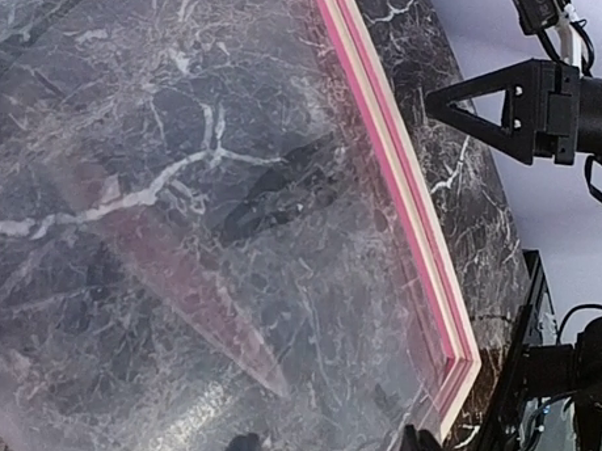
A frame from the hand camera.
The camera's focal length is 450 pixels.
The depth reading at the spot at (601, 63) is 44 cm.
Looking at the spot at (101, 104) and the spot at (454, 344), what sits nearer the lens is the spot at (101, 104).
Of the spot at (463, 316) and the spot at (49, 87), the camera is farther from the spot at (463, 316).
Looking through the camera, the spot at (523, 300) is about 53 cm away.
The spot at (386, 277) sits 30 cm from the camera.
